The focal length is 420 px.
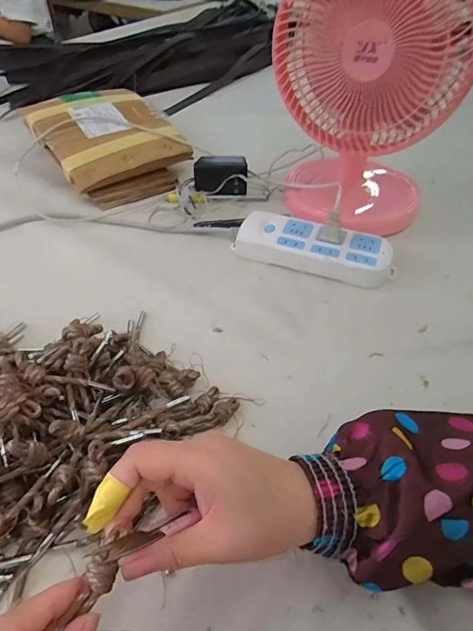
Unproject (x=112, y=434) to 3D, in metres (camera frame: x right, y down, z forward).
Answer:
(-0.094, 0.090, 0.320)

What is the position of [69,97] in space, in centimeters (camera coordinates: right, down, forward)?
(-27.4, -35.8, 68.5)

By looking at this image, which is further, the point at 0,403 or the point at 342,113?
the point at 342,113

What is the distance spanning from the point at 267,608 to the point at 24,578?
161mm

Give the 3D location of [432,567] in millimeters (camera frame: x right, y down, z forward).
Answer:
(108, 139, 232)

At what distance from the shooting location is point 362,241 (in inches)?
19.76

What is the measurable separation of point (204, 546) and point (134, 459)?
5.8 centimetres

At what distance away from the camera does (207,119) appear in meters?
0.936

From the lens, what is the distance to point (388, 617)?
26.6 centimetres

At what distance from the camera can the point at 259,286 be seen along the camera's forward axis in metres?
0.488

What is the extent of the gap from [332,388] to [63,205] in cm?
43.5

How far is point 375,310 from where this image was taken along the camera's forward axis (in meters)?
0.462

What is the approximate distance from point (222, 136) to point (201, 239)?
0.478 metres

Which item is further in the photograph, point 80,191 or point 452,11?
point 80,191

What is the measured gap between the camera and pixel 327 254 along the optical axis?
1.612 ft

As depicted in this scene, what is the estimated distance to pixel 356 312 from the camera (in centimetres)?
45.9

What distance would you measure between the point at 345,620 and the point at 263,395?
0.567 feet

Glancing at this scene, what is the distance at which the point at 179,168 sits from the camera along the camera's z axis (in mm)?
650

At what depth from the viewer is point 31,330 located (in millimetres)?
436

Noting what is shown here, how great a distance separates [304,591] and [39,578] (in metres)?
0.177

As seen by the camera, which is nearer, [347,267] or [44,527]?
[44,527]

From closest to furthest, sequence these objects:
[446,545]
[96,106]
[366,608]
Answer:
1. [446,545]
2. [366,608]
3. [96,106]

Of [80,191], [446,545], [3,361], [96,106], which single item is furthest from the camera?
[96,106]
